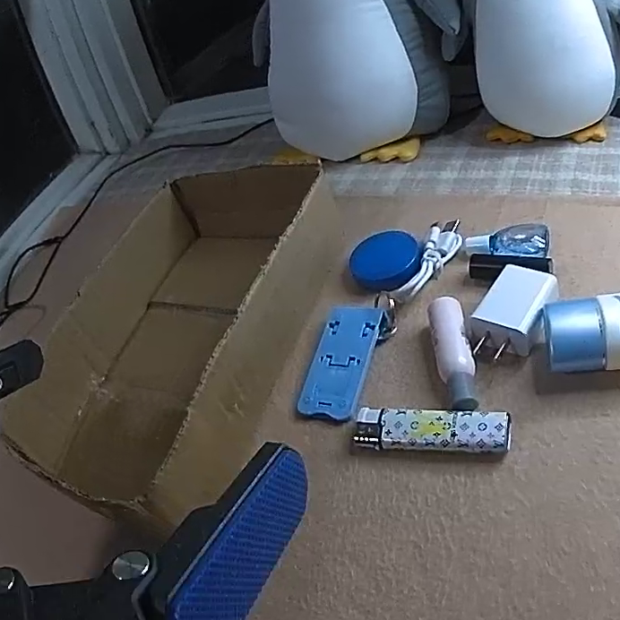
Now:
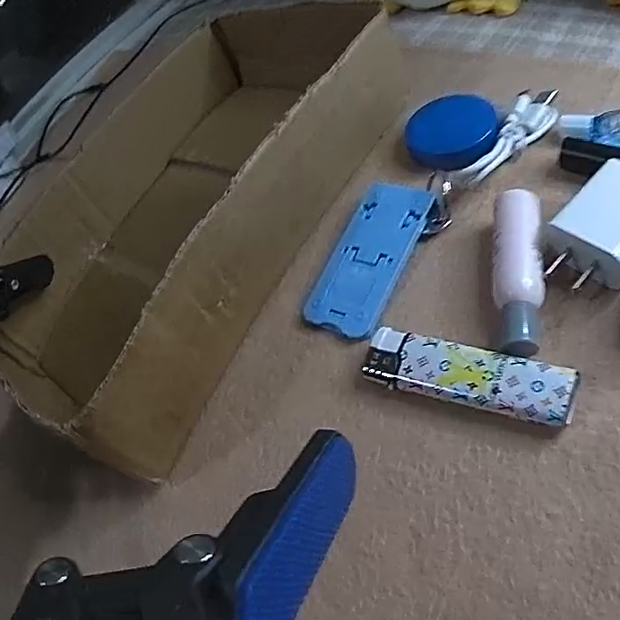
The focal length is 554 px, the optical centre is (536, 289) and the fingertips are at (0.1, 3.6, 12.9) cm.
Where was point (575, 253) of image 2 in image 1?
[492, 335]
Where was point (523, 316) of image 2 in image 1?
[464, 383]
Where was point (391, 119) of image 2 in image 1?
[334, 256]
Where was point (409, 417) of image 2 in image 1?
[393, 467]
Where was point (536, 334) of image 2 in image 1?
[474, 394]
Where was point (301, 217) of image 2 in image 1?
[283, 338]
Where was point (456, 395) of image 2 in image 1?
[426, 443]
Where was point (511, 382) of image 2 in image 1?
[463, 427]
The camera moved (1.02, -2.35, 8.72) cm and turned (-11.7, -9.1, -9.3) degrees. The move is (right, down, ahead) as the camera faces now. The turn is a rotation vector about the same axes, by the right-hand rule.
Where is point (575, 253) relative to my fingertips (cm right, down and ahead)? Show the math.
In image 1: (492, 335)
Lens distortion: small
Corrected for the turn = (492, 335) rotated by (11.7, 9.1, 9.3) degrees = (582, 221)
Disparity in y = 221 - 253 = -32 px
Pixels from centre = 221 - 289 = -68 px
Depth = (focal length * move down - pixels from centre * move ahead) / disparity = (554 * (-2.35) - (-68) * 8.72) / (-32) = (-1301.9 - (-592.96)) / (-32) = -708.94 / (-32) = 22.2 cm
Right of the camera = (x - centre x) * depth / focal length = (575 - 536) * 22.2 / 554 = 1.6 cm
Down from the camera = (y - centre y) * depth / focal length = (253 - 289) * 22.2 / 554 = -1.4 cm
From the fingertips = (right, down, depth) - fingertips = (1.6, -1.4, 22.2) - (0.1, 3.6, 12.9) = (1.5, -5.0, 9.3) cm
Would the fingertips close on that exact spot? no
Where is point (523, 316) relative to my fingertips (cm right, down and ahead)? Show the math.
In image 1: (464, 383)
Lens distortion: small
Corrected for the turn = (464, 383) rotated by (11.7, 9.1, 9.3) degrees = (548, 263)
Disparity in y = 263 - 316 = -53 px
Pixels from centre = 263 - 289 = -26 px
Depth = (focal length * move down - pixels from centre * move ahead) / disparity = (554 * (-2.35) - (-26) * 8.72) / (-53) = (-1301.9 - (-226.72)) / (-53) = -1075.18 / (-53) = 20.3 cm
Right of the camera = (x - centre x) * depth / focal length = (523 - 536) * 20.3 / 554 = -0.5 cm
Down from the camera = (y - centre y) * depth / focal length = (316 - 289) * 20.3 / 554 = 1.0 cm
From the fingertips = (right, down, depth) - fingertips = (-0.5, 1.0, 20.3) - (0.1, 3.6, 12.9) = (-0.6, -2.6, 7.4) cm
Would the fingertips close on that exact spot? no
